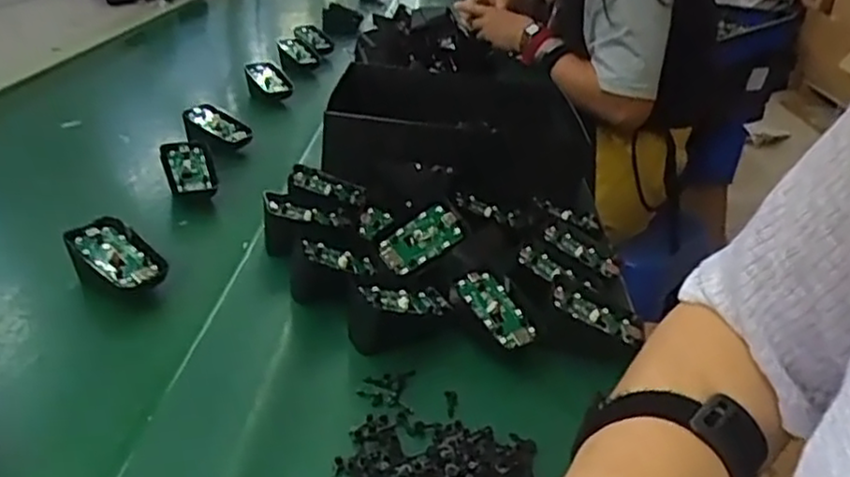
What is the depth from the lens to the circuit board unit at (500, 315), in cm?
48.2
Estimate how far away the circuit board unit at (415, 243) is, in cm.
52.7
